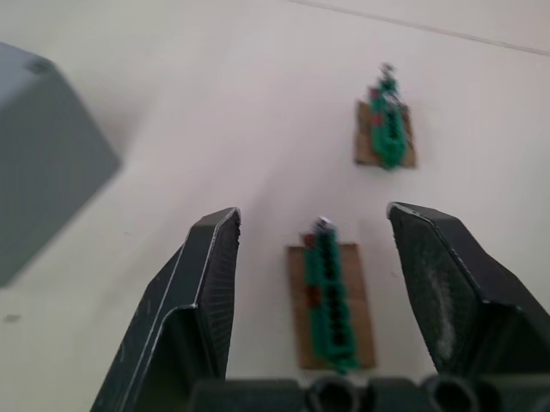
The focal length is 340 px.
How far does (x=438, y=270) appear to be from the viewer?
0.072 metres

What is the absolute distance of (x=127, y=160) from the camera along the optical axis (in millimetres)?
152

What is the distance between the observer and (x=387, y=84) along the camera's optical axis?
0.149 m

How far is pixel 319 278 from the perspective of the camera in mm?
107

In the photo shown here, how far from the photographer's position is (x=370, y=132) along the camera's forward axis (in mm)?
152

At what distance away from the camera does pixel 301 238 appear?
124 mm

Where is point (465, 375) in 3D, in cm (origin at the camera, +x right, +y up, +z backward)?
(3.7, -3.3, -6.4)

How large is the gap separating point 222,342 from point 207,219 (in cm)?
3.0

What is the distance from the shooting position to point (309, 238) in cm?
11.5

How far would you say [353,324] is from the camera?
0.103 m

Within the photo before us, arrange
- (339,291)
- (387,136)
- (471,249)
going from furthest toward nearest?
(387,136) → (339,291) → (471,249)

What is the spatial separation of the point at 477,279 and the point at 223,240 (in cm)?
5.3

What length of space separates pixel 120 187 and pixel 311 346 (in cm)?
10.3

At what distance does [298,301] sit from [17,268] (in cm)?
10.5

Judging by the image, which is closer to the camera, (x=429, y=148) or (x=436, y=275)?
(x=436, y=275)

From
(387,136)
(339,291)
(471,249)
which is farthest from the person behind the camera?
(387,136)

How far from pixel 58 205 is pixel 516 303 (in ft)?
0.482

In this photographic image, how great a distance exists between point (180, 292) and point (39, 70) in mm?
95

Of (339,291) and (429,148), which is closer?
(339,291)

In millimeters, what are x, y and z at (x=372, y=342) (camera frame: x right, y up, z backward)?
(30, -42, -102)

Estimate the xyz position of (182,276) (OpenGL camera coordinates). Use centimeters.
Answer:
(-1.8, -1.4, -6.6)

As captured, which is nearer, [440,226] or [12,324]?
[440,226]

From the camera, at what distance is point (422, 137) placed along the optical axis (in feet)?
0.509
